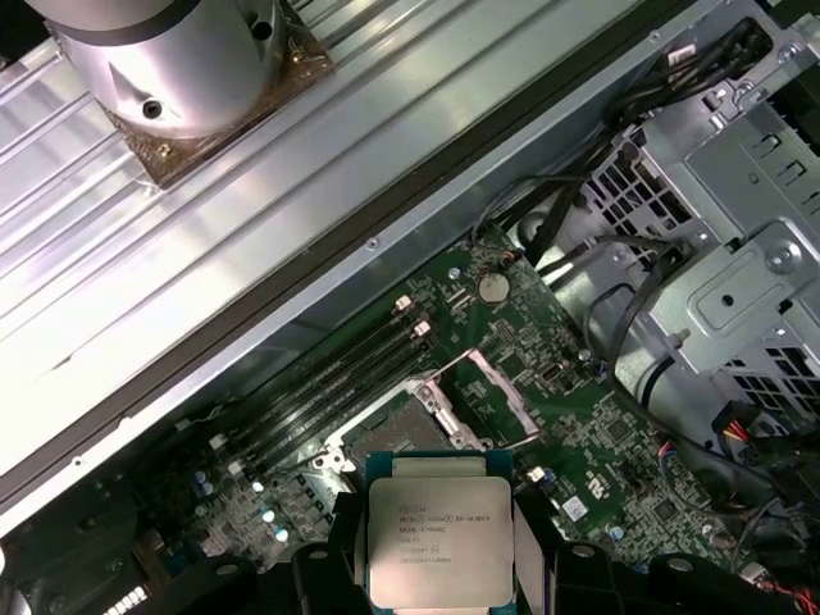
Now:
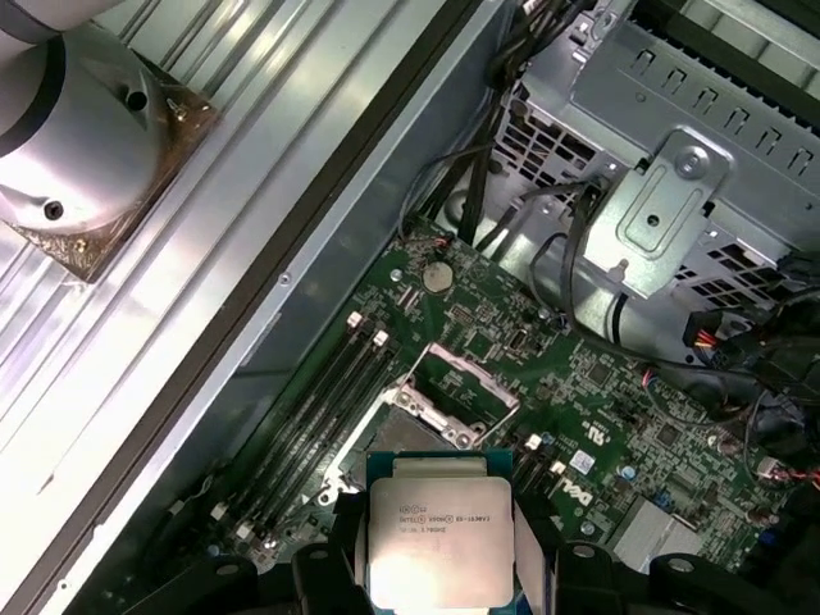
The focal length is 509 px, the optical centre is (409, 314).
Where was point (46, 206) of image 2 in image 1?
[146, 104]
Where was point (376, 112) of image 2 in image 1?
[509, 113]
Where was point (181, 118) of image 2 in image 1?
[296, 59]
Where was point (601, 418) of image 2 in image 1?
[606, 473]
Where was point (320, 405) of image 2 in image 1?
[343, 373]
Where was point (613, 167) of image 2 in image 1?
[703, 237]
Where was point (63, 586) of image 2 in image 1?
[77, 462]
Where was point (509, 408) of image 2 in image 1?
[526, 434]
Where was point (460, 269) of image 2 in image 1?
[517, 288]
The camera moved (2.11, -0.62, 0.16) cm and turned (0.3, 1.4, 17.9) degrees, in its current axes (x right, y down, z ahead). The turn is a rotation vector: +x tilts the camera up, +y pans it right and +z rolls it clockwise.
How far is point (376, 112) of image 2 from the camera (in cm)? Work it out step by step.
Match in image 1: (509, 113)
Lens distortion: small
With the camera's turn undone = (509, 113) rotated by (-0.3, -1.4, -17.9) degrees = (430, 98)
Parallax in x = 430 - 376 = 54 px
Pixels from centre = 430 - 409 = 21 px
Depth = (focal length * move right - pixels from centre * move ahead) / parallax = (509 * 2.11 - 21 * 0.16) / 54 = (1073.99 - 3.36) / 54 = 1070.63 / 54 = 19.8 cm
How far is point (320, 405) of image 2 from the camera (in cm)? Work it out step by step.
Match in image 1: (343, 373)
Lens distortion: small
With the camera's turn undone = (343, 373) rotated by (-0.3, -1.4, -17.9) degrees = (352, 395)
Parallax in x = 352 - 320 = 32 px
Pixels from centre = 352 - 409 = -57 px
Depth = (focal length * move right - pixels from centre * move ahead) / parallax = (509 * 2.11 - (-57) * 0.16) / 32 = (1073.99 - (-9.12)) / 32 = 1083.11 / 32 = 33.8 cm
